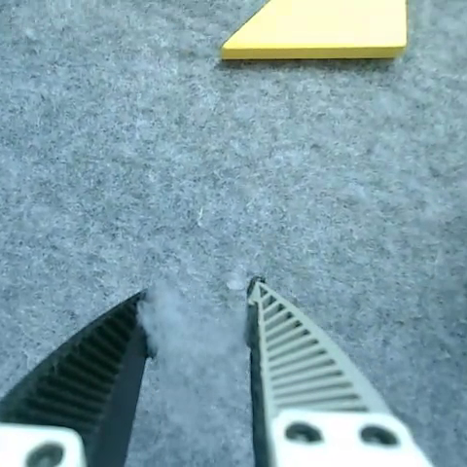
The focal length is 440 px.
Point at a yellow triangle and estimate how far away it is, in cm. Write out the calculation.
Location: (290, 28)
Endpoints: (239, 29), (407, 29)
Size in pixels = 407 − 239 = 168 px
Real size ≈ 6.1 cm
Distance = focal length × real size / size in pixels = 440 × 6.1 / 168 = 16.0 cm
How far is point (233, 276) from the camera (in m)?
0.167
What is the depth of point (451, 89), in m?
0.166
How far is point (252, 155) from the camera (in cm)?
17.1
